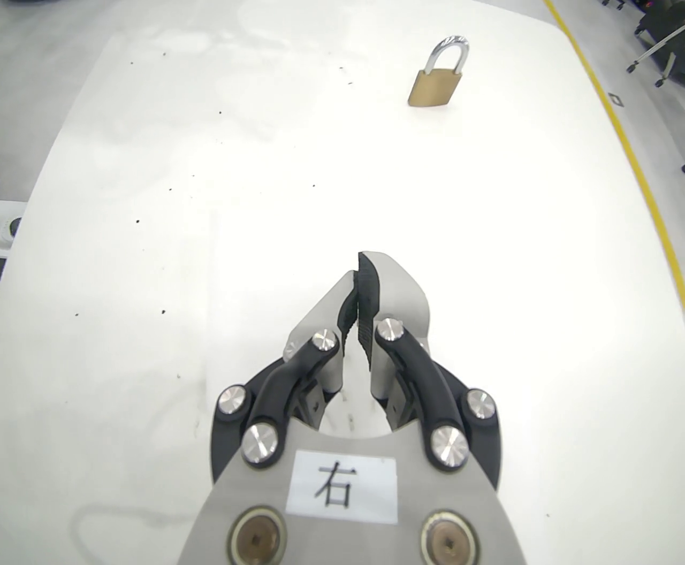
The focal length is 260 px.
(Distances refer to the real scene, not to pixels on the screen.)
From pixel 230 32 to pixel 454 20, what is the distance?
28.9cm

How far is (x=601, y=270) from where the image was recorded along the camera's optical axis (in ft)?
0.74

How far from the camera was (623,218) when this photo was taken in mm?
253

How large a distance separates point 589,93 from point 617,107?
2396 millimetres

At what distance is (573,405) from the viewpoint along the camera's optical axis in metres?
0.18

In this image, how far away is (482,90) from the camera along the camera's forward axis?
281 mm

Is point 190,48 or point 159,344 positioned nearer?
point 159,344

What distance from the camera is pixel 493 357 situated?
0.608ft

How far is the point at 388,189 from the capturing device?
22.0 centimetres

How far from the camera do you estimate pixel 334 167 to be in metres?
0.22

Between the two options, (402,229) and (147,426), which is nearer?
(147,426)

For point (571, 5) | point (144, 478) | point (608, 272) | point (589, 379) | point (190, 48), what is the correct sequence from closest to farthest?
point (144, 478)
point (589, 379)
point (608, 272)
point (190, 48)
point (571, 5)

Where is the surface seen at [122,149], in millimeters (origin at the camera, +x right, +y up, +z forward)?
(-194, 102, 201)

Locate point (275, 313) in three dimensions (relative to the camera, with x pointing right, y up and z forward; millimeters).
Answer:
(-50, -31, 174)

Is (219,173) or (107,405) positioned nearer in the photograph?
(107,405)

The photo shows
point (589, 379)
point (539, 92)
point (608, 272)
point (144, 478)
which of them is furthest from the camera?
point (539, 92)

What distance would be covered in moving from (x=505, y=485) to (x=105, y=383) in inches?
10.63

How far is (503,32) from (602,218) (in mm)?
293

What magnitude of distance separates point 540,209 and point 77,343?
38.7 cm

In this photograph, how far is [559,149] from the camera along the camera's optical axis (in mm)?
270

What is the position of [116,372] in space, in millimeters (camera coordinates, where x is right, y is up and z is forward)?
(-150, -67, 152)

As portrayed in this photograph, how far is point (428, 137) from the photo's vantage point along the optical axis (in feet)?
0.81

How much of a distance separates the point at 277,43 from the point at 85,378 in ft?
1.15
